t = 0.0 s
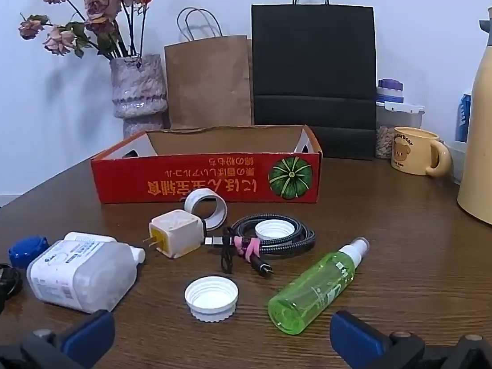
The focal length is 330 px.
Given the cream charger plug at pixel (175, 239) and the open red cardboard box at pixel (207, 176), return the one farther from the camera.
open red cardboard box
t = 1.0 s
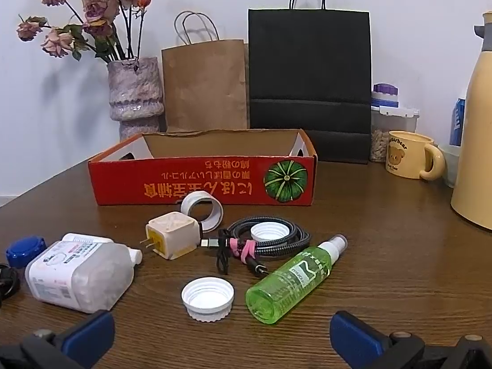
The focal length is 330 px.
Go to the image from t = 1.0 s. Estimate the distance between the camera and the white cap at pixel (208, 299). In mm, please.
247
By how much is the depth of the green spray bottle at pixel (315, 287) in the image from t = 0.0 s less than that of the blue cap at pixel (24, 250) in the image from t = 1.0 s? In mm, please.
89
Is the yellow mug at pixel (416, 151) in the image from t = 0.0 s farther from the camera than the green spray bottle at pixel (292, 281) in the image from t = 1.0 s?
Yep.
